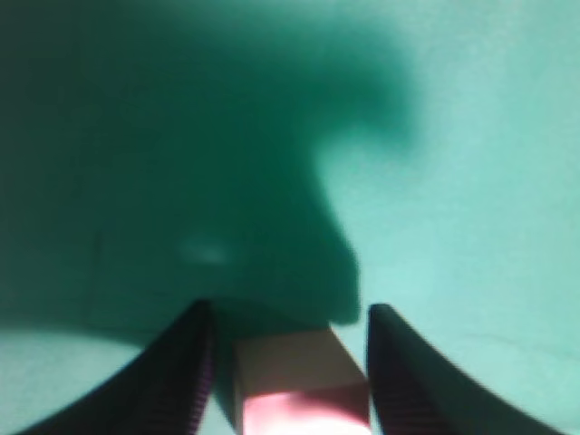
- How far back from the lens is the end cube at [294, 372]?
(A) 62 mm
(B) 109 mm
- (B) 109 mm
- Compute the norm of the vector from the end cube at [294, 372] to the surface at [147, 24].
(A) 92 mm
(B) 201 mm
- (A) 92 mm
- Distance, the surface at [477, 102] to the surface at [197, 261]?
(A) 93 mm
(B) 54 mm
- (A) 93 mm
